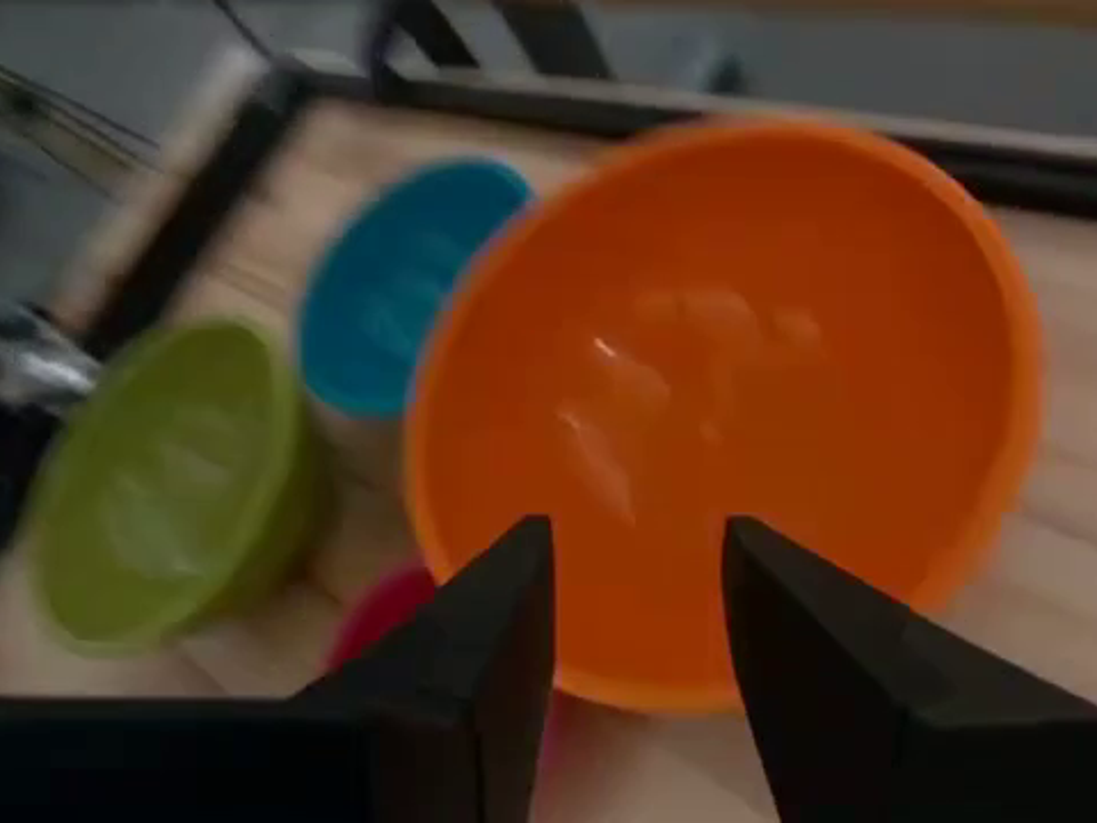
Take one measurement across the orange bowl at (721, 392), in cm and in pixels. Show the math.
Physical span ≈ 21.8 cm
Edges: (424, 556), (1013, 258)
Apparent span = √((1013 - 424)² + (556 - 258)²) = 660 px
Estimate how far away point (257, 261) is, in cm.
57.1
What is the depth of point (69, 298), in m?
0.669
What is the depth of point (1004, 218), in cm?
32.9
